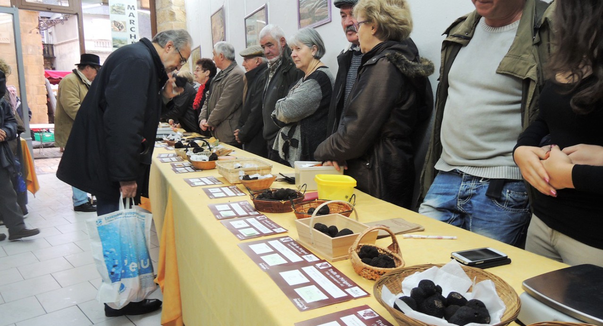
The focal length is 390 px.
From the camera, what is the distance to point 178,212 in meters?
1.89

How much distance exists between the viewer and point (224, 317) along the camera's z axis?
1186mm

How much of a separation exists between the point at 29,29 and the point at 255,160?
355 inches

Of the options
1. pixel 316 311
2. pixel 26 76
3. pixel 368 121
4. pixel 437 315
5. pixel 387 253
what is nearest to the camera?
pixel 437 315

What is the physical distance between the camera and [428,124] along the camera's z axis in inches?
93.0

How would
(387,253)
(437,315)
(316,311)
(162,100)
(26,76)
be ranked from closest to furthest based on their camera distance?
(437,315), (316,311), (387,253), (162,100), (26,76)

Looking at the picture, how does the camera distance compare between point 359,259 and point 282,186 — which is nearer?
point 359,259

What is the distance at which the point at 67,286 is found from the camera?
267cm

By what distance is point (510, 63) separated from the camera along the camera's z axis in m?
1.46

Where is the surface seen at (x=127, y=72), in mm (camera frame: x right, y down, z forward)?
(-864, -448, 1928)

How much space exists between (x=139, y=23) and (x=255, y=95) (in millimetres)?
7150

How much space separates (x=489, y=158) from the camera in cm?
151

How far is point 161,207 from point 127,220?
0.65 meters

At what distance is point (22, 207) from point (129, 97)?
3159 millimetres

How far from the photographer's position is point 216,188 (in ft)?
6.63

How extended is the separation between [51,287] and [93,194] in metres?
1.04

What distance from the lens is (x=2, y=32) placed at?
15.9ft

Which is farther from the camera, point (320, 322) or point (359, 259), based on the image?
point (359, 259)

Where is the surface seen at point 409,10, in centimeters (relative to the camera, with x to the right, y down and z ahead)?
(58, -81, 206)

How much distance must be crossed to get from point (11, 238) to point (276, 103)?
277 cm

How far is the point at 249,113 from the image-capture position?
12.7ft

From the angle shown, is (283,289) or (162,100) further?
(162,100)

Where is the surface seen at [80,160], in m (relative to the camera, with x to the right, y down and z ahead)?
(-1.17, -0.01, 2.06)
